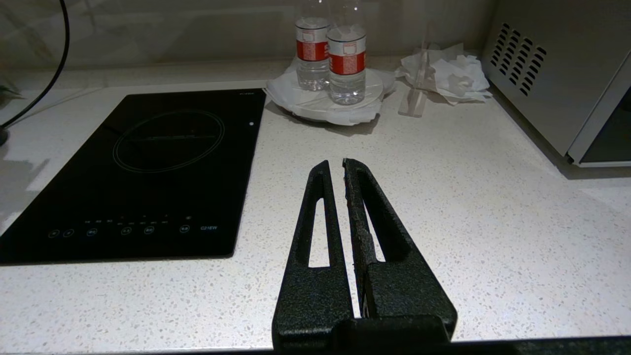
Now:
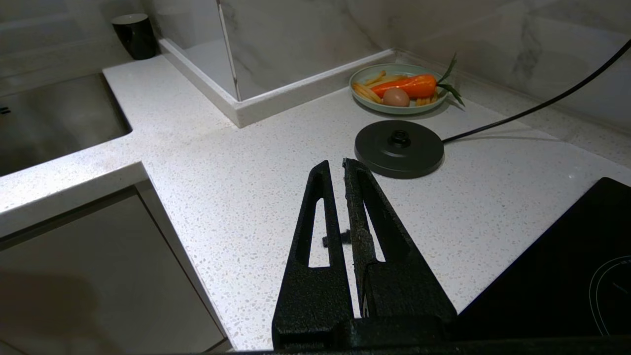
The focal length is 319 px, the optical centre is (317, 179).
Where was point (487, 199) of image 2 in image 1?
[270, 148]
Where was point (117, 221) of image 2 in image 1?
out of view
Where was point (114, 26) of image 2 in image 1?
out of view
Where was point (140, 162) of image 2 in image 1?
out of view
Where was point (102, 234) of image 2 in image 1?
out of view
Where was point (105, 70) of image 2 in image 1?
out of view
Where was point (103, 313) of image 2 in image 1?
out of view
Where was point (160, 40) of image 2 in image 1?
out of view
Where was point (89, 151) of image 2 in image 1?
out of view
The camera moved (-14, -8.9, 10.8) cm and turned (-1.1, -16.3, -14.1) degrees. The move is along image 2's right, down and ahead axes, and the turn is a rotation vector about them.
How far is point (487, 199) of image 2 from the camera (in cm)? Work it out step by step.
Same point in image 1: (270, 148)
Lens distortion: small
Without the rotation = (270, 148) rotated by (1.1, 16.3, 14.1) degrees = (370, 142)
Disparity in x = 370 - 487 = -117 px
Pixels from centre = 370 - 317 = 53 px
Depth = (focal length * move right - pixels from centre * move ahead) / disparity = (319 * (-14) - 53 * 10.8) / (-117) = (-4466 - 572.4) / (-117) = -5038.4 / (-117) = 43.1 cm
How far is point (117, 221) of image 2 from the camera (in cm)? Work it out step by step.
Same point in image 1: out of view, so can't triangulate
Estimated depth ≈ 58.5 cm
